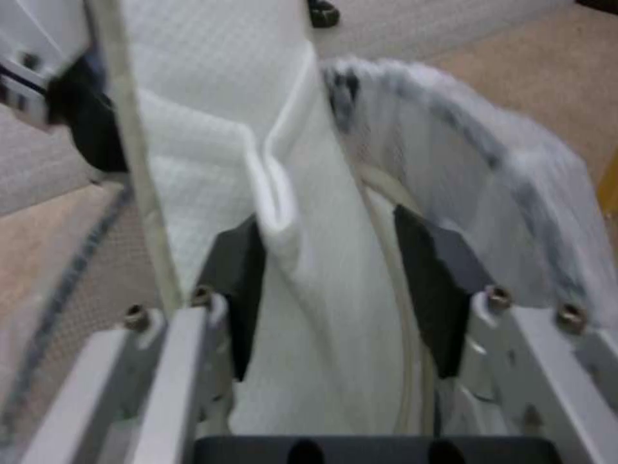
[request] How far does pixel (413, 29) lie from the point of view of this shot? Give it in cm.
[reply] 106.7cm.
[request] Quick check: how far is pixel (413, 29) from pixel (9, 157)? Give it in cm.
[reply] 127.4cm.
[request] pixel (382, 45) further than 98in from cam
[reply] No.
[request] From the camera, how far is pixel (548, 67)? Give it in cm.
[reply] 79.6cm.
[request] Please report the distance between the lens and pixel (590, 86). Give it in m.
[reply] 0.721m.
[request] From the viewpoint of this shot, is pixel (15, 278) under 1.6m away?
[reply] Yes.
